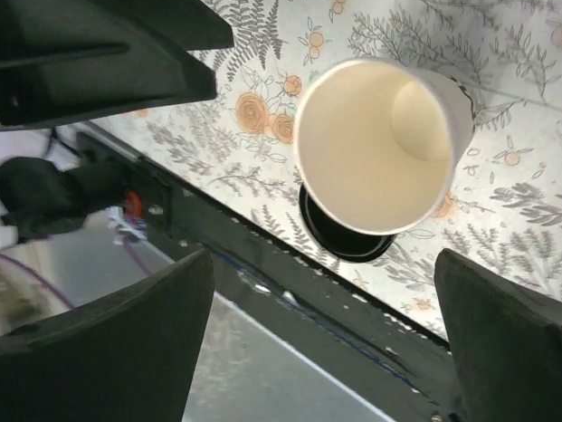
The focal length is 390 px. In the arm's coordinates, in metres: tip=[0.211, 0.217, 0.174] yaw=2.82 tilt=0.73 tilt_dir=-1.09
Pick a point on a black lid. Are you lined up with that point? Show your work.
Black lid: at (352, 245)
Going straight down, the gripper lands at: (456, 156)
Error right in the image ≈ -0.079 m
Error up in the image ≈ -0.089 m
Image right, in the arm's axes = (cos(yaw), sin(yaw)) = (cos(2.82), sin(2.82)) = (-0.949, 0.316)
Image up, in the arm's axes = (-sin(yaw), cos(yaw)) = (-0.316, -0.949)
Move = error right × image right + error up × image up = -0.079 × (-0.949, 0.316) + (-0.089) × (-0.316, -0.949) = (0.103, 0.059) m
Target = tip + move = (0.211, 0.217) + (0.103, 0.059) = (0.314, 0.276) m
Length of the move = √(0.103² + 0.059²) = 0.119 m
Lined up (within 0.02 m)? 0.119 ≥ 0.02, so no
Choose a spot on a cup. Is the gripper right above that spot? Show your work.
Cup: at (385, 122)
Going straight down, the gripper lands at: (456, 156)
Error right in the image ≈ -0.051 m
Error up in the image ≈ 0.022 m
Image right, in the arm's axes = (cos(yaw), sin(yaw)) = (cos(2.82), sin(2.82)) = (-0.949, 0.316)
Image up, in the arm's axes = (-sin(yaw), cos(yaw)) = (-0.316, -0.949)
Move = error right × image right + error up × image up = -0.051 × (-0.949, 0.316) + 0.022 × (-0.316, -0.949) = (0.041, -0.037) m
Target = tip + move = (0.211, 0.217) + (0.041, -0.037) = (0.252, 0.180) m
Length of the move = √(0.041² + (-0.037)²) = 0.055 m
Lined up (within 0.02 m)? 0.055 ≥ 0.02, so no
